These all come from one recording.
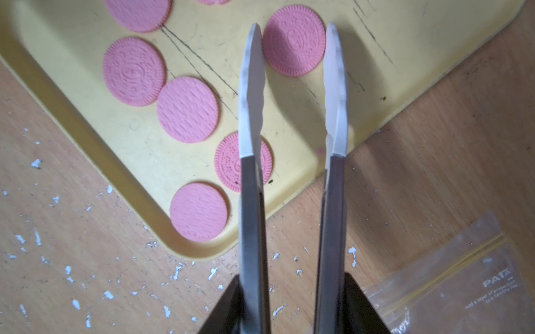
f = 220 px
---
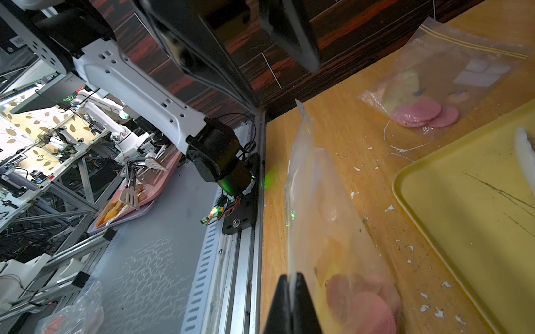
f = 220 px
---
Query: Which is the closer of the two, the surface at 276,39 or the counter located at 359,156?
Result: the surface at 276,39
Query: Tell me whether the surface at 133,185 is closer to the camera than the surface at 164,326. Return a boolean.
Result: false
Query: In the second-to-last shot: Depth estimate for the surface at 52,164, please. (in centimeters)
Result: 18.1 centimetres
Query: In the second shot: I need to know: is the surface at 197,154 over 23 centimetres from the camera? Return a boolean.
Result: true
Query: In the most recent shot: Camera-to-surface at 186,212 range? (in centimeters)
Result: 55.6 centimetres
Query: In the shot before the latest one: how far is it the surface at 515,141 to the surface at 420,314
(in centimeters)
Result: 14.8 centimetres
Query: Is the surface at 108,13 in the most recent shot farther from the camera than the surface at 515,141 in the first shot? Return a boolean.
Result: true
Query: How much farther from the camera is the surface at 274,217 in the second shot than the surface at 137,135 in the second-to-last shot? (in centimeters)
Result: 21.1 centimetres
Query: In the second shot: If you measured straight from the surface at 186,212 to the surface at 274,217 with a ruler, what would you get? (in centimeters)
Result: 27.3 centimetres
